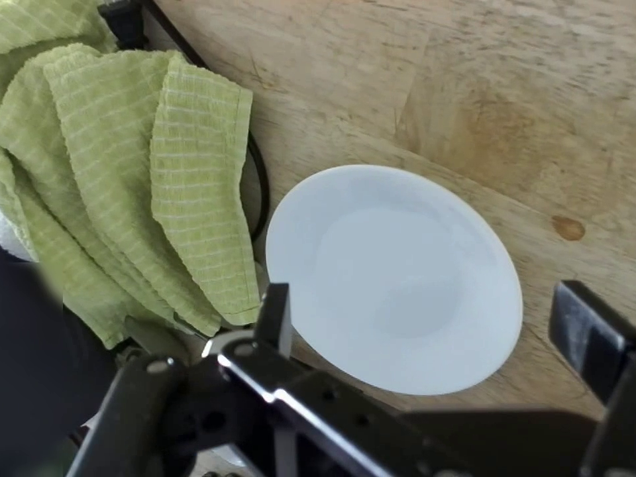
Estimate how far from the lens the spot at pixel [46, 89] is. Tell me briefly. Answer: The distance from the camera to the spot at pixel [46, 89] is 12.1 in.
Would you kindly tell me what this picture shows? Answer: A gripper's dark jaws are positioned near an empty white plate on a wooden surface, with a crumpled green towel and a black cable nearby.
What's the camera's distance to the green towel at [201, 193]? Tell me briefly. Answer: In this image, the depth of the green towel at [201, 193] is roughly 13.0 in.
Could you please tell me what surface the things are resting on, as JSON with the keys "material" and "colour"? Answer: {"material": "wood", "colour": "light brown"}
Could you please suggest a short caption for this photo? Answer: White plate beside a green towel
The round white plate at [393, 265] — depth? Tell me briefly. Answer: In camera coordinates, the round white plate at [393, 265] has a depth of 12.4 in.
